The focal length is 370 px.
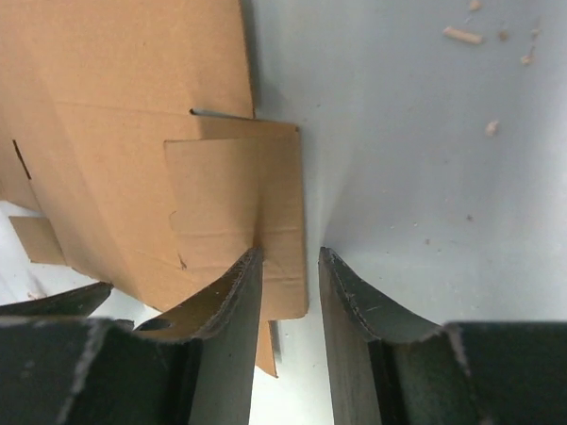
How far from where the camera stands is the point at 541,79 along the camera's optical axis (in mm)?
89

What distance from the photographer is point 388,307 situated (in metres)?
0.08

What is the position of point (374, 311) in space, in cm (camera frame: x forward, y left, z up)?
(8.2, -2.0, -2.2)

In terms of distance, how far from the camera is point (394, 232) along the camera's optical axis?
13.0 cm

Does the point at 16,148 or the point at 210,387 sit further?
the point at 16,148

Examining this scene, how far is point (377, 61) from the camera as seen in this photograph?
0.355ft

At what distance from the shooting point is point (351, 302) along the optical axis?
3.44 inches

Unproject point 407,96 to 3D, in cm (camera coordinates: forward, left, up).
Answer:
(10.8, -3.7, 3.4)

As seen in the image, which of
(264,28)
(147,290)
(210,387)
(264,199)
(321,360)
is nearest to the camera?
(210,387)

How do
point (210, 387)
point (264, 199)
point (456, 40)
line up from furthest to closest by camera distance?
point (264, 199) → point (456, 40) → point (210, 387)

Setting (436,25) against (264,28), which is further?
(264,28)

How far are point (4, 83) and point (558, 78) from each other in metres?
0.28

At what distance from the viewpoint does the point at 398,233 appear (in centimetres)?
12.9

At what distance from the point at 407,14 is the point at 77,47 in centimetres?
15.6

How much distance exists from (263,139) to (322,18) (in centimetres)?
4.6

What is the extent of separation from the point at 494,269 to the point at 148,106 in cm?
15.4

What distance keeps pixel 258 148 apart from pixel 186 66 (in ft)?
0.15

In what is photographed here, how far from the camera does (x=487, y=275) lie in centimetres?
11.8

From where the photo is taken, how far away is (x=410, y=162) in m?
0.12

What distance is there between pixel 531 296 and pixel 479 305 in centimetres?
1.6

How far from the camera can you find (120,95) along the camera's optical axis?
17.6 cm

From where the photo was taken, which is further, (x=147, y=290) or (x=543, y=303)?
(x=147, y=290)

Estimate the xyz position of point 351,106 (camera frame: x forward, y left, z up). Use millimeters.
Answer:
(119, -22, 34)
